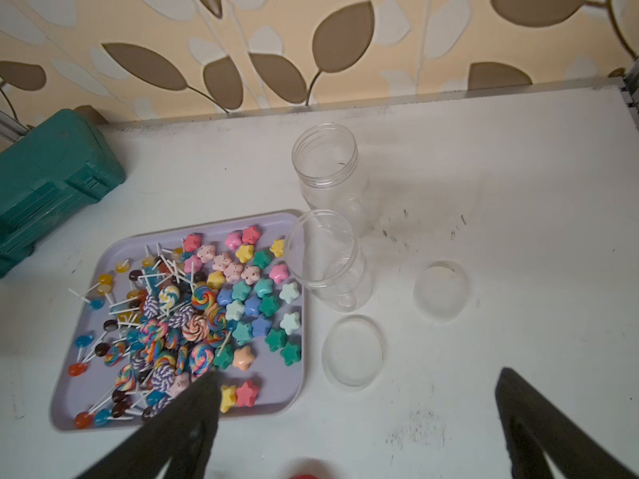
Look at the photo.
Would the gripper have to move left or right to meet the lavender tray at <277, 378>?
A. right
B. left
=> B
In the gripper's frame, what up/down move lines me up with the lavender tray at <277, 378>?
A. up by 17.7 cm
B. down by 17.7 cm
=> B
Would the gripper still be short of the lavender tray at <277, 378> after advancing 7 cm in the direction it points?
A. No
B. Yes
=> B
